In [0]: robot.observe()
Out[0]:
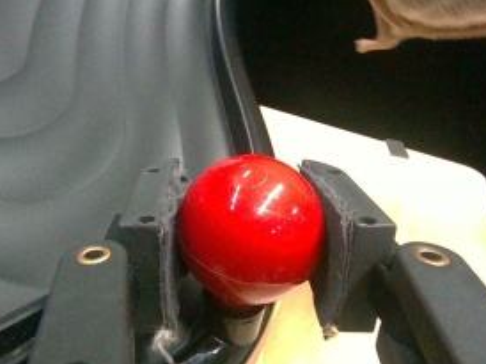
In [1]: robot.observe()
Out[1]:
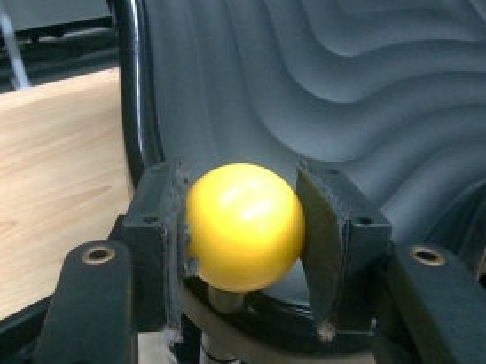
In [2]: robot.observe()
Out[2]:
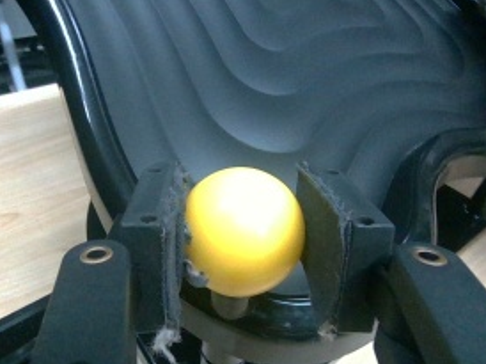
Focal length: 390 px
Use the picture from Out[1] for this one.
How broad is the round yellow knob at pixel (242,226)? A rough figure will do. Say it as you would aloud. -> Three centimetres
